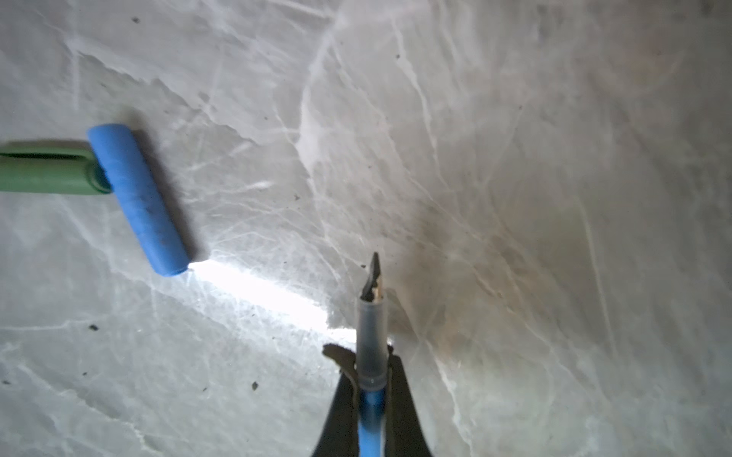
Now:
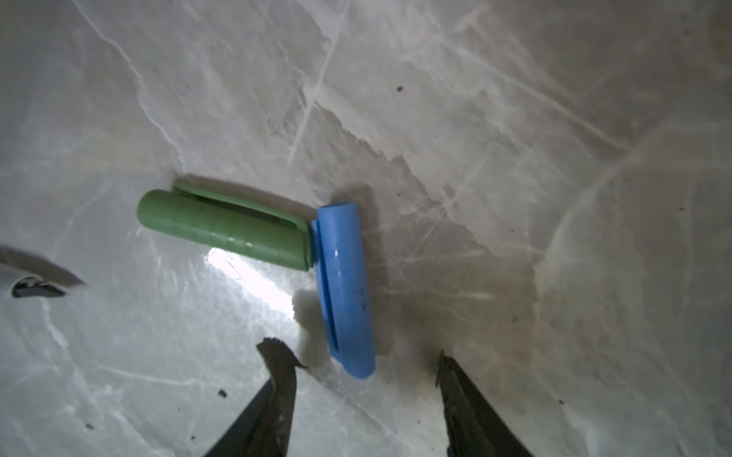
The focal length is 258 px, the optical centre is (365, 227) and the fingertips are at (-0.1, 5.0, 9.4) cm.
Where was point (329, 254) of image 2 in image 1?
[107, 171]
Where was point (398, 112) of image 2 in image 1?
[141, 40]
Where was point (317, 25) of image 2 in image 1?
out of view
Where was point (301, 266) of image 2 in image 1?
[92, 190]
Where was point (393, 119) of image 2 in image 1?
[140, 47]
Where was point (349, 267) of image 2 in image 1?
[126, 178]
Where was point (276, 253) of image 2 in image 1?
[65, 183]
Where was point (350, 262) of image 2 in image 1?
[126, 173]
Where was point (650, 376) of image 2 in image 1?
[431, 222]
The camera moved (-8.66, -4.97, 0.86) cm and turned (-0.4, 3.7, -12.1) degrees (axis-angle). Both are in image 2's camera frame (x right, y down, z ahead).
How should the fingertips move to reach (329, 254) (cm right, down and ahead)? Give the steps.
In image 1: (107, 171)
Lens distortion: small
Corrected for the turn = (107, 171) rotated by (0.4, -3.7, 12.1) degrees = (90, 107)
Disparity in x = 90 - 329 = -239 px
Pixels from centre = 90 - 365 = -275 px
Depth = (focal length × move right - pixels from centre × move ahead) / disparity = (258 × (-8.66) - (-275) × 0.86) / (-239) = (-2234.28 - (-236.5)) / (-239) = -1997.78 / (-239) = 8.4 cm
Right of the camera = (x - centre x) × depth / focal length = (329 - 365) × 8.4 / 258 = -1.2 cm
Down from the camera = (y - centre y) × depth / focal length = (254 - 227) × 8.4 / 258 = 0.9 cm
Offset = (right, down, depth) - fingertips = (-1.2, 0.9, 8.4) - (-0.1, 5.0, 9.4) = (-1.1, -4.1, -1.0) cm
Would the fingertips close on that exact spot? no
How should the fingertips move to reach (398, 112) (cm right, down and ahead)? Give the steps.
In image 1: (141, 40)
Lens distortion: small
Corrected for the turn = (141, 40) rotated by (0.4, -3.7, 12.1) degrees = (157, -21)
Disparity in x = 157 - 398 = -241 px
Pixels from centre = 157 - 365 = -208 px
Depth = (focal length × move right - pixels from centre × move ahead) / disparity = (258 × (-8.66) - (-208) × 0.86) / (-241) = (-2234.28 - (-178.88)) / (-241) = -2055.4 / (-241) = 8.5 cm
Right of the camera ≈ 1.1 cm
Down from the camera ≈ -3.6 cm
Offset = (right, down, depth) - fingertips = (1.1, -3.6, 8.5) - (-0.1, 5.0, 9.4) = (1.2, -8.6, -0.9) cm
Would the fingertips close on that exact spot? no
